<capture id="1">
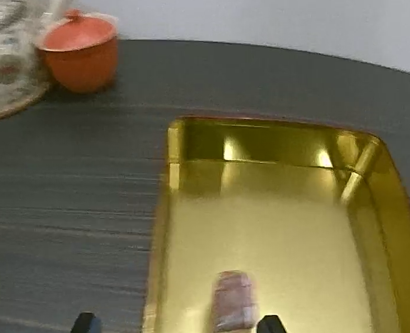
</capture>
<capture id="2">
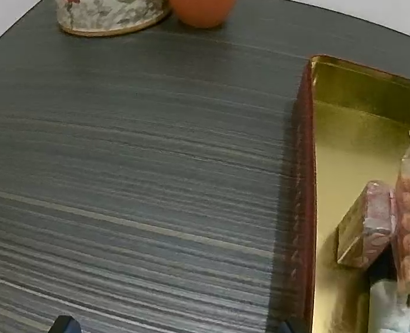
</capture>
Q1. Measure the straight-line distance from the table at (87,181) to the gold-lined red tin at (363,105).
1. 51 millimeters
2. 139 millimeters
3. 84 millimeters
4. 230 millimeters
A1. 4.

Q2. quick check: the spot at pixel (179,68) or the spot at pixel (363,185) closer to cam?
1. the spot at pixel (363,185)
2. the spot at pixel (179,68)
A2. 1.

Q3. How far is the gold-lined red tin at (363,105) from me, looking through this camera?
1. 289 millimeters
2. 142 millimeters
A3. 1.

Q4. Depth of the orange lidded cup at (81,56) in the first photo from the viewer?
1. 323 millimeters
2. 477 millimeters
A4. 1.

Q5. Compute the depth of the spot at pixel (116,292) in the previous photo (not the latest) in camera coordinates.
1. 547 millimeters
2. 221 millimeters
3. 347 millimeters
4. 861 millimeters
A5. 2.

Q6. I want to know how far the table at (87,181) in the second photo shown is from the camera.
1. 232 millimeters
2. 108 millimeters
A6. 1.

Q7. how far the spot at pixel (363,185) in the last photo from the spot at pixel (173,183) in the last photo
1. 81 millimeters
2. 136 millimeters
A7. 2.

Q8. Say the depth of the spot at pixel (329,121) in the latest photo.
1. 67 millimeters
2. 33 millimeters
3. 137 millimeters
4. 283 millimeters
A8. 4.

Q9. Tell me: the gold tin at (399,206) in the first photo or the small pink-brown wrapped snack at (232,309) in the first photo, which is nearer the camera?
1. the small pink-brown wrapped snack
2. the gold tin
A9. 1.

